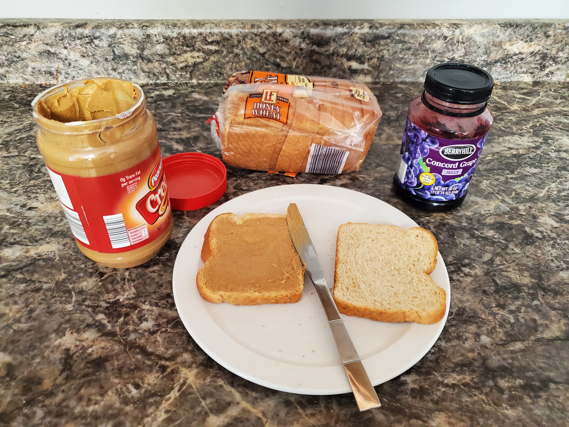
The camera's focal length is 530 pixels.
- Less than 40 cm between the lens and the butter knife?
1. No 2. Yes
- 1.
- Tell me how far into the scene the jelly jar located at [444, 136] sits, measured from the camera.
1. 94.2 cm 2. 54.2 cm 3. 31.2 cm
- 2.
- Kindly provide the distance between the peanut butter jar located at [105, 168] and the white plate located at [302, 323].
1. 21.9 cm 2. 14.4 cm 3. 9.5 cm
- 1.
- Who's farther from the camera here, the plain slice of bread located at [387, 274] or the spot at pixel [178, 95]?
1. the spot at pixel [178, 95] 2. the plain slice of bread located at [387, 274]
- 1.
- am i right that the plastic bread bag is further from camera than the spot at pixel [188, 133]
1. No 2. Yes
- 1.
- What depth would a depth sensor at the camera report for the white plate?
1. 48.2 cm 2. 17.5 cm 3. 10.5 cm 4. 29.0 cm
- 1.
- Which one's nearer, the peanut butter jar located at [105, 168] or the spot at pixel [512, 184]?
1. the peanut butter jar located at [105, 168] 2. the spot at pixel [512, 184]
- 1.
- The spot at pixel [276, 153] is how far from the camera?
1. 92.1 cm 2. 64.3 cm
- 2.
